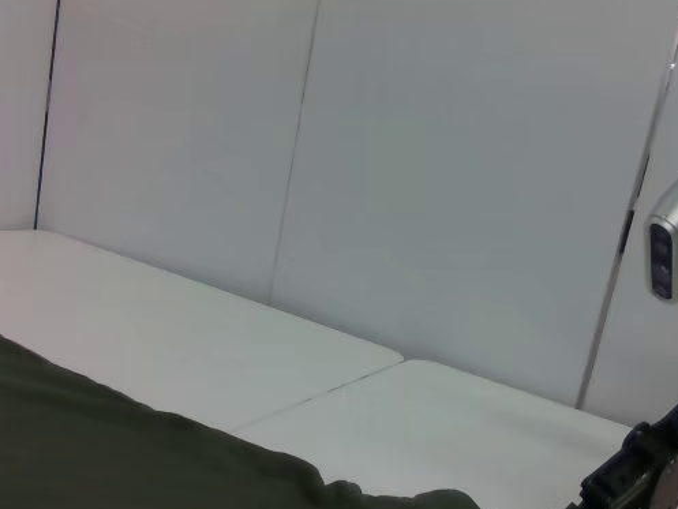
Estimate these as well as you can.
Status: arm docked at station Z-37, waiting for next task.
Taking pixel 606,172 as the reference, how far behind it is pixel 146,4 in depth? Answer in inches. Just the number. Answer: 9.3
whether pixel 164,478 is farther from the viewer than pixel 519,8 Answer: No
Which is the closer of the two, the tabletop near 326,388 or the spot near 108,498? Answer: spot near 108,498
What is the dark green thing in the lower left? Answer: It looks like a piece of dark green fabric, possibly part of someone's clothing.
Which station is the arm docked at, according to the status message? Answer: Station Z-37
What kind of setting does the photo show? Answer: It shows plain white tables pushed together against pale wall panels.
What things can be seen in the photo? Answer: White tables, pale panels, dark green fabric, a silver and black device, and a black mechanical part
